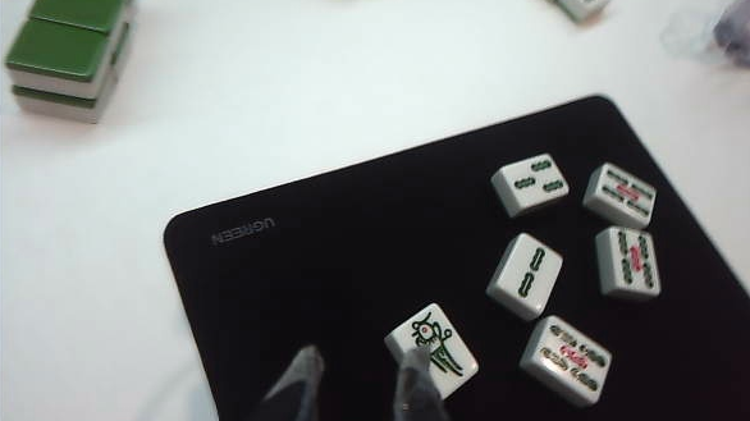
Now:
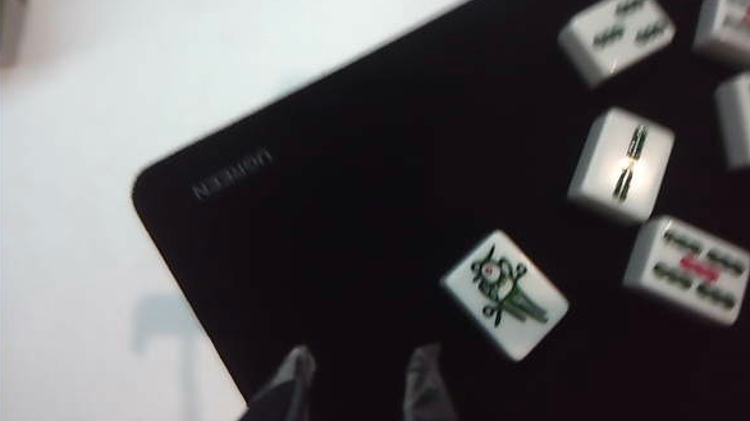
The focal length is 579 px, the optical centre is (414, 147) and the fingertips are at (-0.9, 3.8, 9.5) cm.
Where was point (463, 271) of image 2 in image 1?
[406, 327]
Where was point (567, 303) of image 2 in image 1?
[478, 366]
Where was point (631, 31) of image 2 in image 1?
[539, 181]
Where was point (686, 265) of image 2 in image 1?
[565, 352]
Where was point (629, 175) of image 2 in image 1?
[530, 280]
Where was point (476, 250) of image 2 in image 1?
[417, 313]
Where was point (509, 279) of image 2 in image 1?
[438, 339]
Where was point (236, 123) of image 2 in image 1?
[255, 192]
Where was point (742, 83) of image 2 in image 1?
[613, 232]
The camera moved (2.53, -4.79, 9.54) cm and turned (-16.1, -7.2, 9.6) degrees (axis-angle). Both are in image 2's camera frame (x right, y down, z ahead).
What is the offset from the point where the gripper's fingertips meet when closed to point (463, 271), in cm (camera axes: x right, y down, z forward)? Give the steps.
In image 1: (406, 327)
Lens distortion: small
Without the rotation = (406, 327) rotated by (16.1, 7.2, -9.6) degrees = (494, 153)
Parallax in y = 153 - 271 = -118 px
Pixels from centre = 153 - 147 = 6 px
Depth = (focal length * move down - pixels from centre * move ahead) / parallax = (579 * (-4.79) - 6 * 9.54) / (-118) = (-2773.41 - 57.24) / (-118) = -2830.65 / (-118) = 24.0 cm
Right of the camera = (x - centre x) * depth / focal length = (463 - 414) * 24.0 / 579 = 2.0 cm
Down from the camera = (y - centre y) * depth / focal length = (271 - 147) * 24.0 / 579 = 5.1 cm
Offset = (right, down, depth) - fingertips = (2.0, 5.1, 24.0) - (-0.9, 3.8, 9.5) = (2.9, 1.3, 14.5) cm
Would the fingertips close on that exact spot? no
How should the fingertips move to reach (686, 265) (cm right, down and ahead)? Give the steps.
In image 1: (565, 352)
Lens distortion: small
Without the rotation = (565, 352) rotated by (16.1, 7.2, -9.6) degrees = (655, 154)
Parallax in y = 154 - 265 = -111 px
Pixels from centre = 154 - 147 = 7 px
Depth = (focal length * move down - pixels from centre * move ahead) / parallax = (579 * (-4.79) - 7 * 9.54) / (-111) = (-2773.41 - 66.78) / (-111) = -2840.19 / (-111) = 25.6 cm
Right of the camera = (x - centre x) * depth / focal length = (686 - 414) * 25.6 / 579 = 12.0 cm
Down from the camera = (y - centre y) * depth / focal length = (265 - 147) * 25.6 / 579 = 5.2 cm
Offset = (right, down, depth) - fingertips = (12.0, 5.2, 25.6) - (-0.9, 3.8, 9.5) = (12.9, 1.4, 16.1) cm
Would the fingertips close on that exact spot? no
